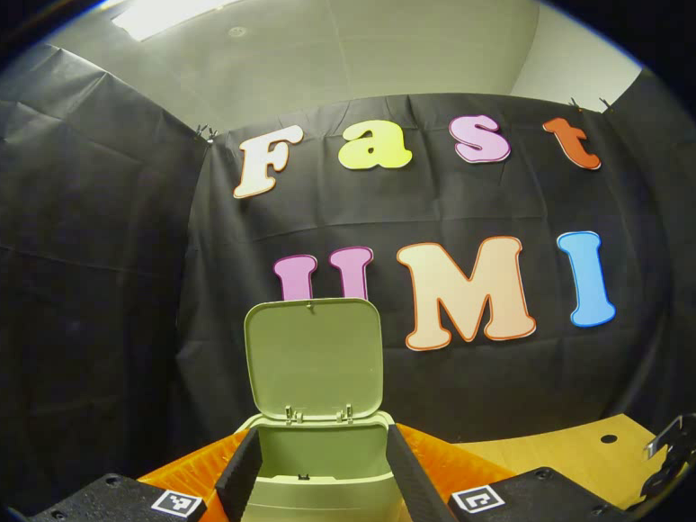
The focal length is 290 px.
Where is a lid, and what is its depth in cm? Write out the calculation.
Location: (314, 355)
Edges: (248, 364), (382, 356)
Apparent size = sqrt((382 - 248)^2 + (364 - 356)^2) = 134 px
True size: about 18.6 cm
Distance = focal length * true size / apparent size = 290 * 18.6 / 134 = 40.3 cm
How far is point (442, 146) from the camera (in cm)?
68.3
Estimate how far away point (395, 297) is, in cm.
70.1
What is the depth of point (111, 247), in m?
0.570
